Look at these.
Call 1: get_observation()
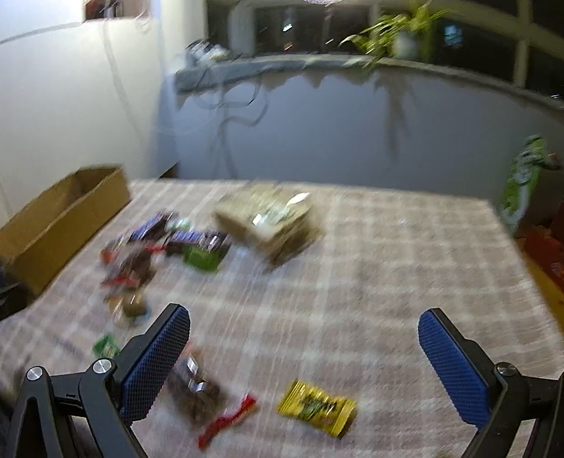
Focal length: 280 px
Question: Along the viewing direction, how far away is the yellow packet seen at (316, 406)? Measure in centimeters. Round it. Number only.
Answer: 16

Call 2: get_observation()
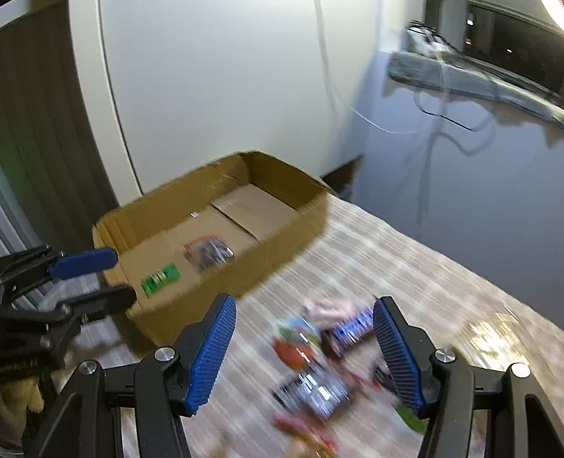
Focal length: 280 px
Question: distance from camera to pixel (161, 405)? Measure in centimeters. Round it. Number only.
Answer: 5

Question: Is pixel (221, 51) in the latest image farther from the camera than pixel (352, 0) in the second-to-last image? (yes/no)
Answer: No.

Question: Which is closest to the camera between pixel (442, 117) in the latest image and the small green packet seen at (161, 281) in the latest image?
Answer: small green packet seen at (161, 281) in the latest image

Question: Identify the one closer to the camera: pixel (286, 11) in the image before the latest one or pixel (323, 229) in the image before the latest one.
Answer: pixel (323, 229) in the image before the latest one

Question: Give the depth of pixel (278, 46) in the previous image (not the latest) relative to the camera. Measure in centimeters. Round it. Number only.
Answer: 129

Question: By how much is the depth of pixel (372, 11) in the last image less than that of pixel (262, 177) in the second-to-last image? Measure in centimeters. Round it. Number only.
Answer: 39

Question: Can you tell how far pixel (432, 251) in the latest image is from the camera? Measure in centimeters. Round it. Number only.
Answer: 32

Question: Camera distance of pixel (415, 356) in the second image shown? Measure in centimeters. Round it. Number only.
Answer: 7

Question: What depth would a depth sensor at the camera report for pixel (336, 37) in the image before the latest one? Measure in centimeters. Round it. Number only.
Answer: 118

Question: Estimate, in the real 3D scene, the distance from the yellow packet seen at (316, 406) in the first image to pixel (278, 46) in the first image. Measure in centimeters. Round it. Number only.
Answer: 159

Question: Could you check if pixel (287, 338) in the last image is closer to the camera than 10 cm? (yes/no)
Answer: No.

